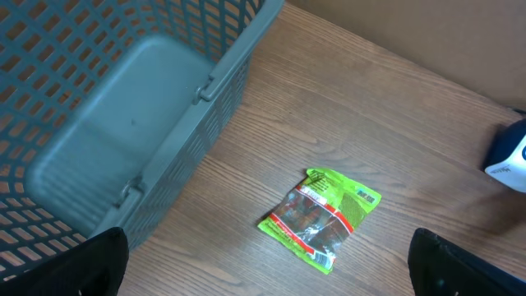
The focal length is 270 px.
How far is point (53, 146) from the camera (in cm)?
46.1
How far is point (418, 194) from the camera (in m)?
0.50
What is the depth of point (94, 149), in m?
0.47
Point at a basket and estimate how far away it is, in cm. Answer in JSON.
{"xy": [125, 69], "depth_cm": 50.8}
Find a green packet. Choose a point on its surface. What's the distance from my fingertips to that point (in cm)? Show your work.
Where the fingertips would meet: pixel (262, 243), depth: about 9.5 cm
Green packet: pixel (325, 206), depth: about 44.3 cm
Forward = object depth - fingertip depth = 44.3 - 9.5 = 34.8 cm
Right of the fingertips: about 10.2 cm
Down from the fingertips: about 6.2 cm
Straight-line distance = sqrt(forward^2 + right^2 + down^2) = sqrt(34.8^2 + 10.2^2 + 6.2^2) = 36.8 cm
